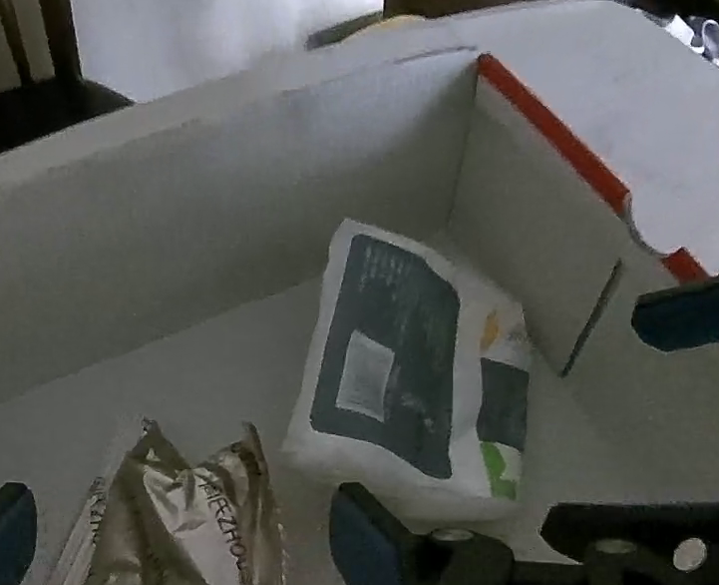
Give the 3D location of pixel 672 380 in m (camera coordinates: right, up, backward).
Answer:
(0.120, -0.031, -0.264)

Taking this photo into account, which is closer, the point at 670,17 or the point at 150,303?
the point at 150,303

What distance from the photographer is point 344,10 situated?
4.338ft

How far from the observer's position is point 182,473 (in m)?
0.245

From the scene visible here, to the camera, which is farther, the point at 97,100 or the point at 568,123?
the point at 97,100

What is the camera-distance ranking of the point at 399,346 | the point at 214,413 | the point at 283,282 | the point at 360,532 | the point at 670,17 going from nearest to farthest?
the point at 360,532, the point at 399,346, the point at 214,413, the point at 283,282, the point at 670,17

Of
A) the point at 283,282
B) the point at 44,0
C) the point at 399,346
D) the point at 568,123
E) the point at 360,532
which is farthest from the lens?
the point at 44,0

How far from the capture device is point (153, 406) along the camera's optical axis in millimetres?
301

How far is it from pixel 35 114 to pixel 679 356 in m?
0.899

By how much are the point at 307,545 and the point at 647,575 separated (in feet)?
0.657

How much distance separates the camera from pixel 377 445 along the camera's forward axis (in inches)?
9.90

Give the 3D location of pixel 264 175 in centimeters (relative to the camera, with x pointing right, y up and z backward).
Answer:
(-3.6, 4.5, -28.4)

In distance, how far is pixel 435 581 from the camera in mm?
97

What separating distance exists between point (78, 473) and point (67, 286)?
0.077 m

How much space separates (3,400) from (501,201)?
234mm

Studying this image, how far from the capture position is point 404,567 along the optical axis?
9.9 cm

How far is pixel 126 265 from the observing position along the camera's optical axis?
276 millimetres

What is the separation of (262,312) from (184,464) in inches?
3.72

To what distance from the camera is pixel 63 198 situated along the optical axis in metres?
0.239

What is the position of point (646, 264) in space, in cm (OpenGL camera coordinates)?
(10.5, 1.1, -25.7)

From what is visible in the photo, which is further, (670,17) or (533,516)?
(670,17)

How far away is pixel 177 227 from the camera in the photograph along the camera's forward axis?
27.7 cm

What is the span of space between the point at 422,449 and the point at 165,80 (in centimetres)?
105.9
